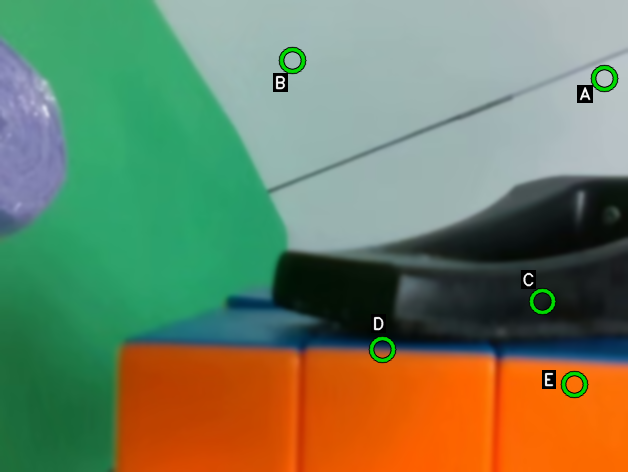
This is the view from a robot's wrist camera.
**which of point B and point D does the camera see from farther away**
point B

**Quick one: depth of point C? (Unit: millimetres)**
88

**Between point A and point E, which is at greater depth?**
point A

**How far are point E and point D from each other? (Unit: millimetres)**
17

